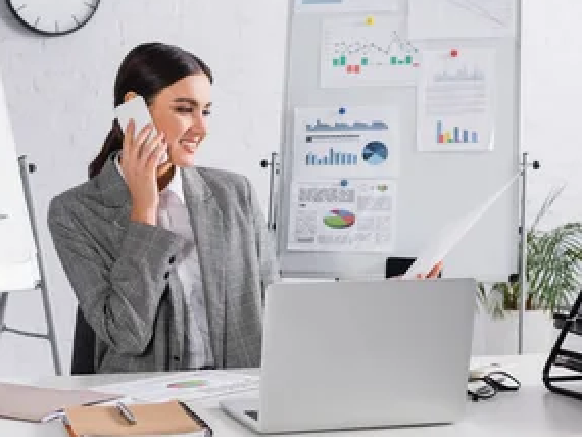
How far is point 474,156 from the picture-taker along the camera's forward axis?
2879 mm

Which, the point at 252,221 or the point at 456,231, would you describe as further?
the point at 252,221

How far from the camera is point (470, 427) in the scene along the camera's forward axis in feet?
4.81

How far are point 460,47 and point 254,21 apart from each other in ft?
4.70

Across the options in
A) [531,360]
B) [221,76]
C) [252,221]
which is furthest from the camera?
[221,76]

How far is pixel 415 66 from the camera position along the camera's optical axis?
2.91m

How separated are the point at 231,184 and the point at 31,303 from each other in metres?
1.92

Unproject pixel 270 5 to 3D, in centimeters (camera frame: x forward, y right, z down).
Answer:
(422, -7, -73)

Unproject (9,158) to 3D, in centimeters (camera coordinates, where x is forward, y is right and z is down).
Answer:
(228, -53, -11)

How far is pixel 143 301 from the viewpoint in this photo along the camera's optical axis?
2.06m

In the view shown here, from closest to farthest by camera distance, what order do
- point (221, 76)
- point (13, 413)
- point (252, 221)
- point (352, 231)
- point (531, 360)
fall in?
point (13, 413)
point (531, 360)
point (252, 221)
point (352, 231)
point (221, 76)

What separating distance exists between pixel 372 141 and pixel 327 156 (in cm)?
11

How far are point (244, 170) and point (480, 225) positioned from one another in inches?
59.5

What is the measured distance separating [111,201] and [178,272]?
18cm

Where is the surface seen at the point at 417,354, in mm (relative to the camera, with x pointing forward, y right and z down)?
(1409, 143, 154)

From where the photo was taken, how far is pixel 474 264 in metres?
2.85

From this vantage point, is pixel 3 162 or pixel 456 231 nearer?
pixel 456 231

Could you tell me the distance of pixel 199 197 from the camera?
2.26m

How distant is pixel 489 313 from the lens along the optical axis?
408cm

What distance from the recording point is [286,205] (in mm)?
2935

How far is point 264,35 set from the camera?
422cm

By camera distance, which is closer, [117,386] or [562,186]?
[117,386]

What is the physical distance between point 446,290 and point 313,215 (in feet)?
4.97
